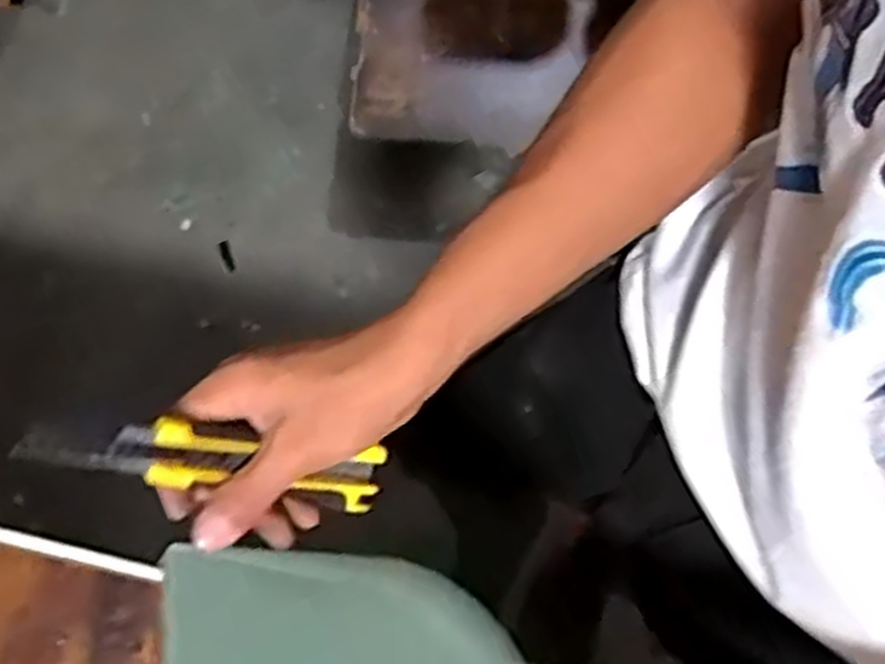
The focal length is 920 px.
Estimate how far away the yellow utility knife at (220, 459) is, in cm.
44.0
